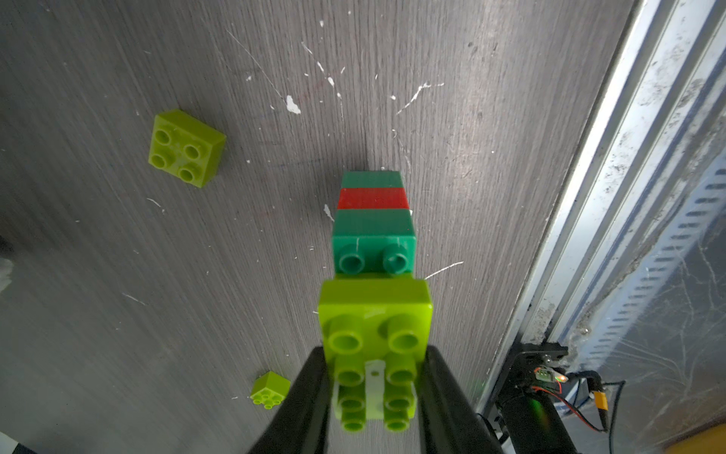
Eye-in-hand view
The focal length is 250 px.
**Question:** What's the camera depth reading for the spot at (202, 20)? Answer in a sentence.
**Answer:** The camera is 5.2 inches from the spot at (202, 20).

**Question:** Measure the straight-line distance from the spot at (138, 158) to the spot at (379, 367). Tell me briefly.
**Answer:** roughly 7.9 inches

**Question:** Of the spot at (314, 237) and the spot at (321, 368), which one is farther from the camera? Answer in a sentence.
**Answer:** The spot at (314, 237) is further away.

